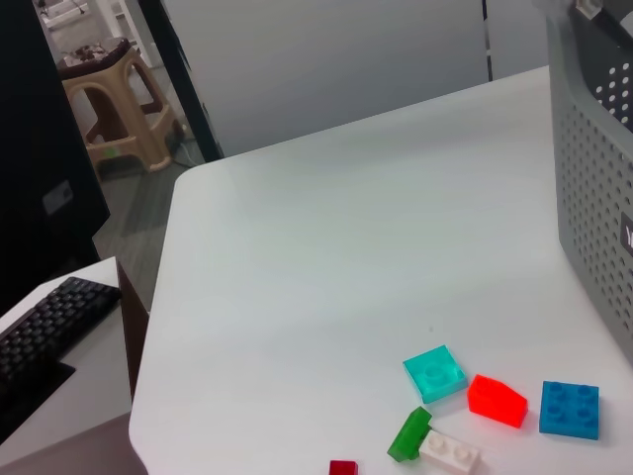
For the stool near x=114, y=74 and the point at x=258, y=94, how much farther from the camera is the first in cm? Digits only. 137.5
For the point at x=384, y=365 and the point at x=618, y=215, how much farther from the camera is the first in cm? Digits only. 10.4
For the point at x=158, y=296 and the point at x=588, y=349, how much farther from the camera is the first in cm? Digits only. 16.1
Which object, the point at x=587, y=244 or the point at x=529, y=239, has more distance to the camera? point at x=529, y=239
